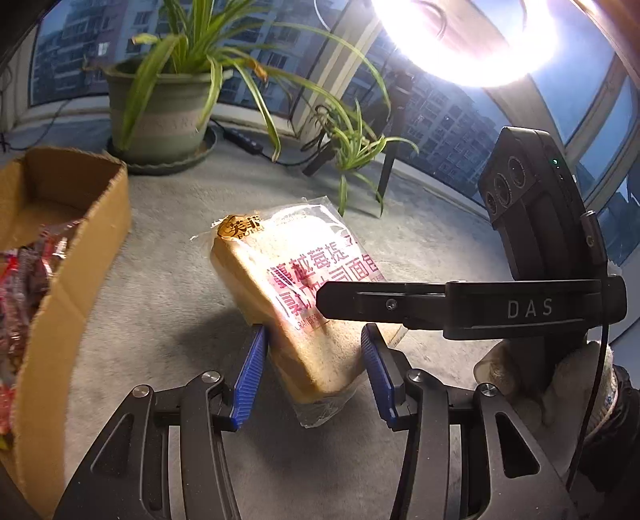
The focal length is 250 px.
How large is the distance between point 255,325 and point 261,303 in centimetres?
1.2

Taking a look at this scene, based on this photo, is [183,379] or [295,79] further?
[295,79]

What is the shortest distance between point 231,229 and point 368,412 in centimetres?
16.6

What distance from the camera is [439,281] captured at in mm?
322

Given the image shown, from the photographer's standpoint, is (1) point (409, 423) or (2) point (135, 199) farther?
(2) point (135, 199)

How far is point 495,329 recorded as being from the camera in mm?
64

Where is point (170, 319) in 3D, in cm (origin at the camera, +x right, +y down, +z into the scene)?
(-10.4, 3.8, 15.0)

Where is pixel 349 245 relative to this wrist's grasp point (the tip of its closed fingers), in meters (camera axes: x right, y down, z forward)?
(0.021, -0.048, 0.023)

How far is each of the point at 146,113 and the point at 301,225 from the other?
0.196 m

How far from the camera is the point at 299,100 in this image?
36.9cm

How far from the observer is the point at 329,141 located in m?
0.301

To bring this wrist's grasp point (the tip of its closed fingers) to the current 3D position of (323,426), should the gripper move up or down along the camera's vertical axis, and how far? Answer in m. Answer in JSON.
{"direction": "down", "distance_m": 0.079}

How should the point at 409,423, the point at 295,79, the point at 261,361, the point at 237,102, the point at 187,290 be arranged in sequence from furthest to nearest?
the point at 237,102, the point at 295,79, the point at 187,290, the point at 261,361, the point at 409,423

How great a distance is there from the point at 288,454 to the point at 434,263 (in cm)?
32.0

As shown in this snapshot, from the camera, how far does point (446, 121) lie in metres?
0.440

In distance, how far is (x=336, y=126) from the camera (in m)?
0.256

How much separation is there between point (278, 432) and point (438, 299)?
0.132 metres

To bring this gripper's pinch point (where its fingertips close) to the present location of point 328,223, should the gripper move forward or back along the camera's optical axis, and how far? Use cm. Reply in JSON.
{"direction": "forward", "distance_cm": 2.4}

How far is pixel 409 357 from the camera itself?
0.218m

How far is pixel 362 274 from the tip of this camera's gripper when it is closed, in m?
0.044

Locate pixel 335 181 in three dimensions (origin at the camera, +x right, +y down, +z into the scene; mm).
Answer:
(30, -128, 361)

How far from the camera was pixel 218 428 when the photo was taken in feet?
0.203

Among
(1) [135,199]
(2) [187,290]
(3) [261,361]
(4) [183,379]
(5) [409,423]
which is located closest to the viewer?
(5) [409,423]

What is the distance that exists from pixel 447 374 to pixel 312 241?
21.4 cm

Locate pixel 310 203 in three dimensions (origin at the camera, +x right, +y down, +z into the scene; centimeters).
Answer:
(-0.4, -4.0, 15.7)

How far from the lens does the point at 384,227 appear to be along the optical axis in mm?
340

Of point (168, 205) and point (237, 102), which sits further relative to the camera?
point (237, 102)
